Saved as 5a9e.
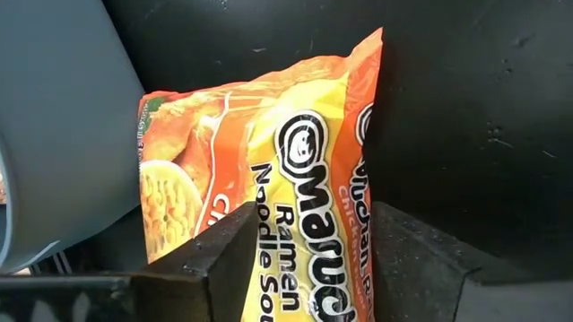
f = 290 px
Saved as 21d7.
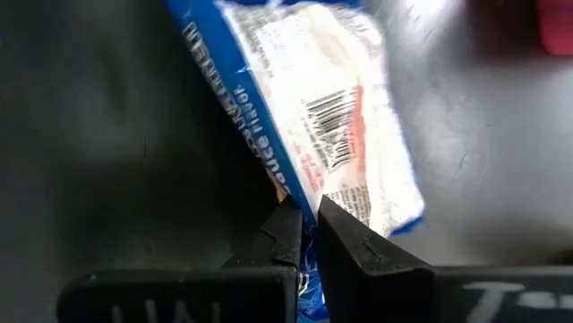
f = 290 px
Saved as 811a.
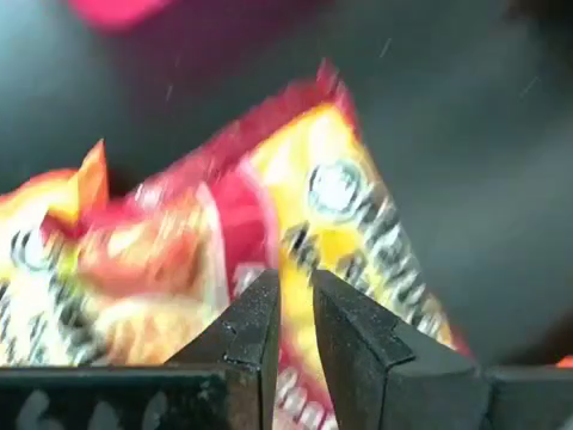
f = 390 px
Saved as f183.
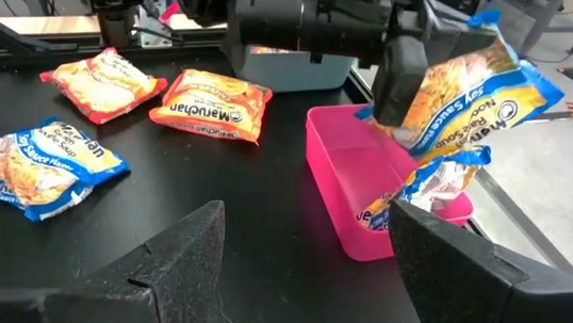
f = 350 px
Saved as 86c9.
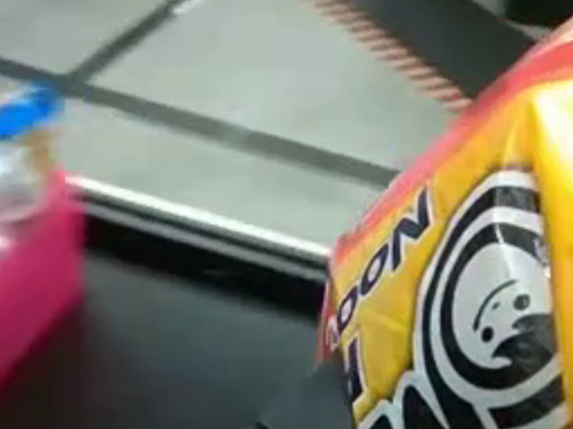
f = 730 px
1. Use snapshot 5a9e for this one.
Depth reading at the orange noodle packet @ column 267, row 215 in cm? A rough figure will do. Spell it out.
ten centimetres
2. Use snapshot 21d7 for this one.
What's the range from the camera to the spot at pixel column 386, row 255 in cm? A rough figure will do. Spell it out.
six centimetres
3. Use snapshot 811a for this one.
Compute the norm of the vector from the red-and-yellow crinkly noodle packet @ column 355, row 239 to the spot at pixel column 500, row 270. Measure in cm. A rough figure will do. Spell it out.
eight centimetres
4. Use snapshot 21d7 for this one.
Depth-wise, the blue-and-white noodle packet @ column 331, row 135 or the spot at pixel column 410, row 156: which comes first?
the blue-and-white noodle packet @ column 331, row 135
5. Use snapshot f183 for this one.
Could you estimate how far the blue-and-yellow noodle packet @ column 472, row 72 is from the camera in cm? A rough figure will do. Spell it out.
twenty-seven centimetres
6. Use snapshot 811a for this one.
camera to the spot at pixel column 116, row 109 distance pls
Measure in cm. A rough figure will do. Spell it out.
sixteen centimetres
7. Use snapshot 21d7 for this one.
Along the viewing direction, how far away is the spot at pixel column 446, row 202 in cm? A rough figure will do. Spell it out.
twenty-one centimetres
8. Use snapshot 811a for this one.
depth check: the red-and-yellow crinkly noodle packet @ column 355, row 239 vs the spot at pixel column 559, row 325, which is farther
the spot at pixel column 559, row 325
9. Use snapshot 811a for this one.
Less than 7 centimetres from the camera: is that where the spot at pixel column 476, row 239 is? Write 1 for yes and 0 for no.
0
